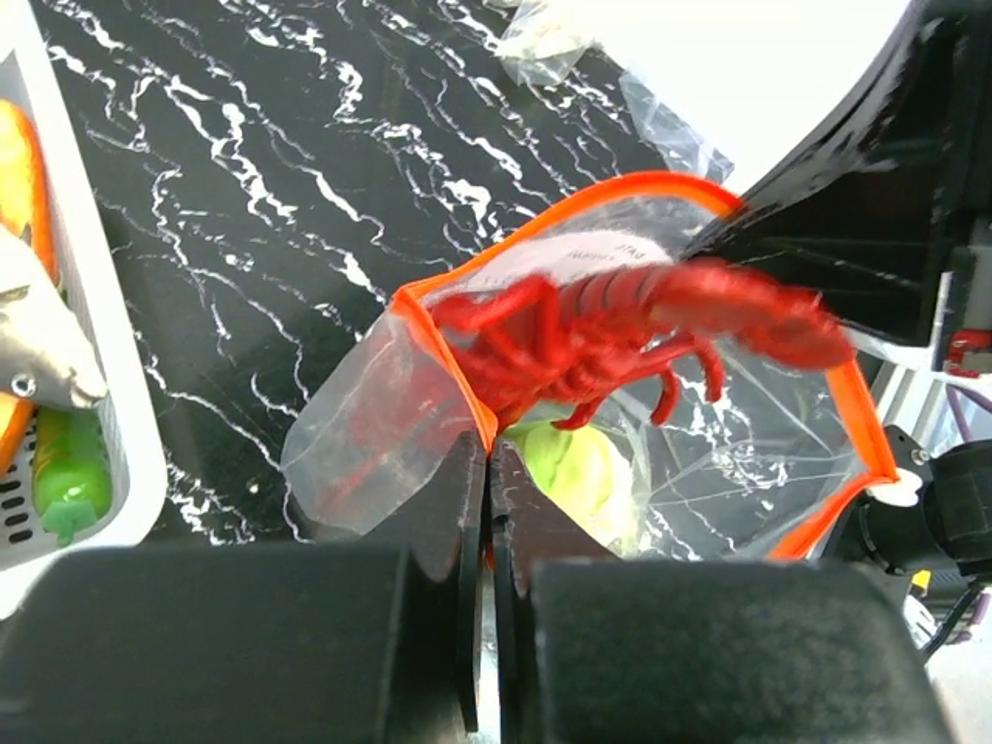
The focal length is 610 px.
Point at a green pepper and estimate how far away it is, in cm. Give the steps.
Location: (70, 468)
Endpoints: (33, 477), (109, 477)
Size in pixels = 109 - 33 = 76 px
Physical size ≈ 3.3 cm
Distance = focal length * physical size / size in pixels = 610 * 3.3 / 76 = 26.5 cm
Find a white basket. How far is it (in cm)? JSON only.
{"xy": [28, 549], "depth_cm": 25.3}
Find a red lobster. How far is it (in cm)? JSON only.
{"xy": [628, 309], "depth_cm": 16.6}
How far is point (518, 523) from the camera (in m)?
0.094
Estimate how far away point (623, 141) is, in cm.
58.0
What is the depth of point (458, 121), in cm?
52.7
